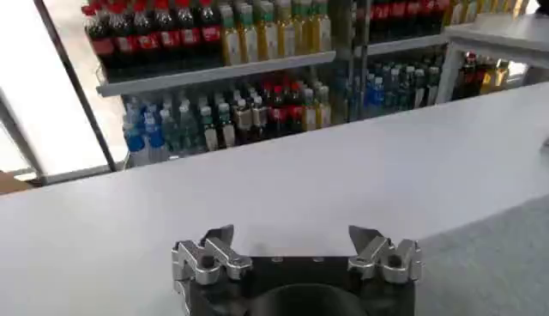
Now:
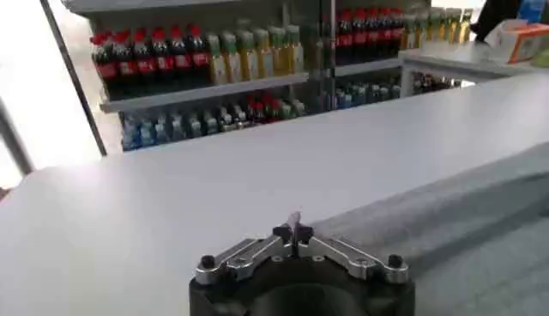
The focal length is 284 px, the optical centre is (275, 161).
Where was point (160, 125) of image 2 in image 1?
[166, 111]
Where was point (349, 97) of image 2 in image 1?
[380, 79]
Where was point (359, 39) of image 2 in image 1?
[397, 10]
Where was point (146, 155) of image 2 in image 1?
[137, 183]
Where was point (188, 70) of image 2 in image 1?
[196, 48]
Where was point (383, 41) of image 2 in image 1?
[424, 14]
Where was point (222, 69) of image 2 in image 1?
[236, 46]
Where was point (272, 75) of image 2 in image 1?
[293, 54]
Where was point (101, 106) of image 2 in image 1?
[98, 88]
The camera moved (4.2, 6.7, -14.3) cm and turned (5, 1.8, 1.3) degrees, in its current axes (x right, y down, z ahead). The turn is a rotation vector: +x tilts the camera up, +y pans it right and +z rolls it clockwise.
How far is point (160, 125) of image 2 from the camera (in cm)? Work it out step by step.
In image 1: (166, 111)
Lens distortion: small
Without the rotation = (166, 111) rotated by (-5, -1.8, -1.3) degrees = (156, 138)
Parallax in y = 138 − 125 = 13 px
Pixels from centre = 138 − 161 = -23 px
Depth = (focal length × move down − pixels from centre × move ahead) ÷ parallax = (284 × 6.7 − (-23) × (-14.3)) ÷ 13 = (1902.8 − 328.9) ÷ 13 = 1573.9 ÷ 13 = 121.1 cm
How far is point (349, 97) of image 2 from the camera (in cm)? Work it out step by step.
In image 1: (380, 79)
Lens distortion: small
Without the rotation = (380, 79) rotated by (-5, -1.8, -1.3) degrees = (366, 104)
Parallax in x = 366 − 349 = 17 px
Pixels from centre = 366 − 275 = 91 px
Depth = (focal length × move right − pixels from centre × move ahead) ÷ parallax = (284 × 4.2 − 91 × (-14.3)) ÷ 17 = (1192.8 − (-1301.3)) ÷ 17 = 2494.1 ÷ 17 = 146.7 cm
